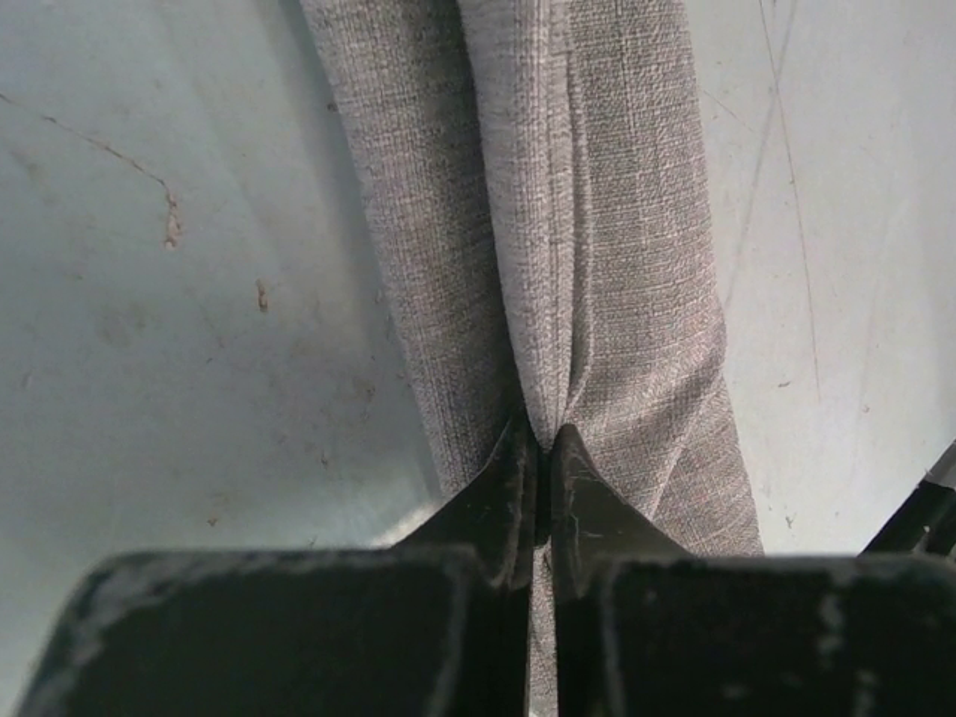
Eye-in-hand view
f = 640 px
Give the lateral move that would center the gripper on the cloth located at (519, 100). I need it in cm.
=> Left by 0.5 cm.
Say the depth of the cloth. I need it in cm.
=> 11.7 cm.
